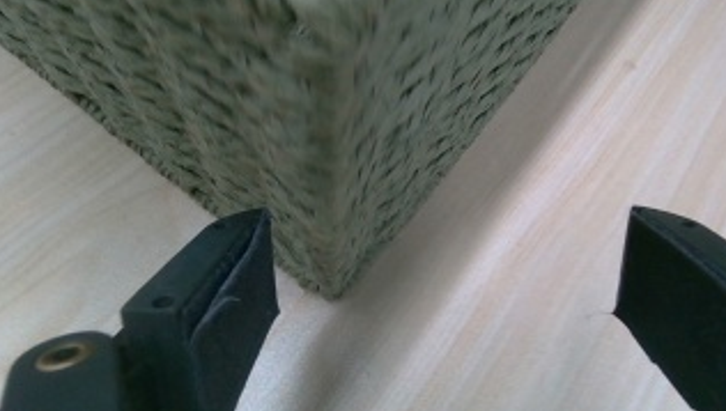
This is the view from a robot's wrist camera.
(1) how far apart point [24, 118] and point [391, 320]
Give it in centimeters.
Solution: Looks like 14.3cm.
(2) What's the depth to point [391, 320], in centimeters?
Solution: It's roughly 15.8cm from the lens.
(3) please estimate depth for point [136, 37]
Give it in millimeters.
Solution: 99mm or so.
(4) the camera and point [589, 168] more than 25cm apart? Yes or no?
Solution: No
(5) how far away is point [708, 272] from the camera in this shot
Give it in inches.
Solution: About 2.8in from the camera.
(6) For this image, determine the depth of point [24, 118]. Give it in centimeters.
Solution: Its depth is about 17.9cm.
